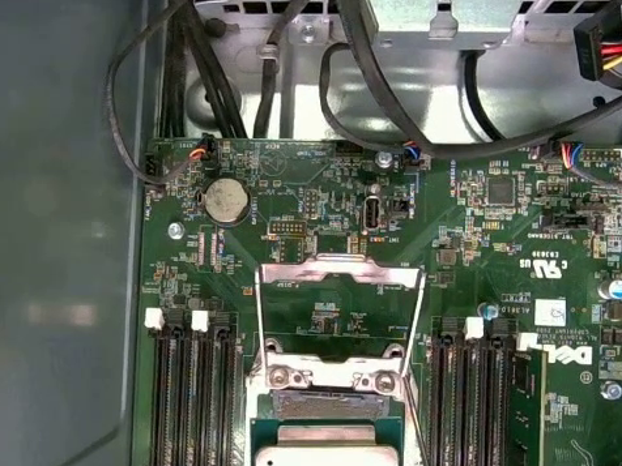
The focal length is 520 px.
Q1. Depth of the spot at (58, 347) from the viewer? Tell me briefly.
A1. The distance from the camera to the spot at (58, 347) is 167 millimeters.

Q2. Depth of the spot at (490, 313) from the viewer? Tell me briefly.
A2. The distance from the camera to the spot at (490, 313) is 223 millimeters.

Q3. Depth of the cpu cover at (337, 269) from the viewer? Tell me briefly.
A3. The distance from the camera to the cpu cover at (337, 269) is 186 millimeters.

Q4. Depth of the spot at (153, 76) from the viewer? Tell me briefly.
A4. The distance from the camera to the spot at (153, 76) is 250 millimeters.

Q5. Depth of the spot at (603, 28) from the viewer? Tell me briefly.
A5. The distance from the camera to the spot at (603, 28) is 202 millimeters.

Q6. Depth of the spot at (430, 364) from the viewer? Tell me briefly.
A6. The distance from the camera to the spot at (430, 364) is 228 millimeters.

